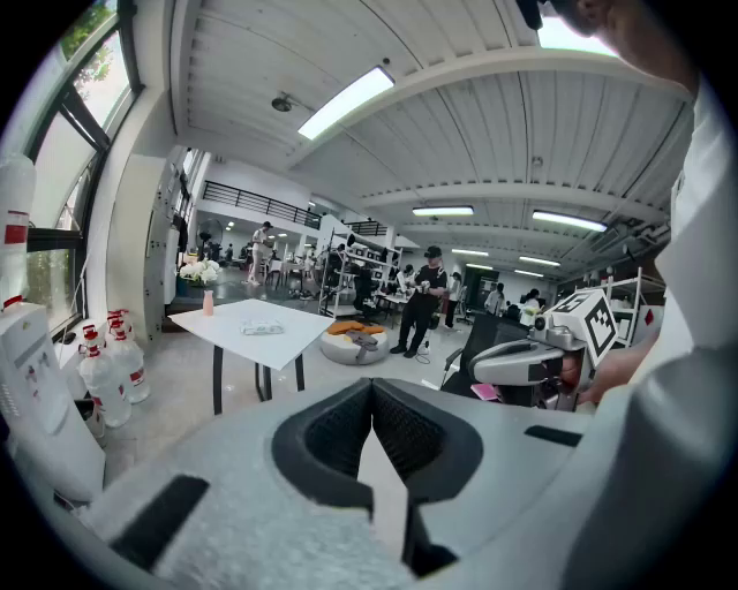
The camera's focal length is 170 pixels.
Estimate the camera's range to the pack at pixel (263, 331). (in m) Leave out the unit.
0.73
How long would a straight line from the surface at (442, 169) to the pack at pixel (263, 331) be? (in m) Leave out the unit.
3.08
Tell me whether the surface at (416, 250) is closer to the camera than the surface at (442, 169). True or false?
false
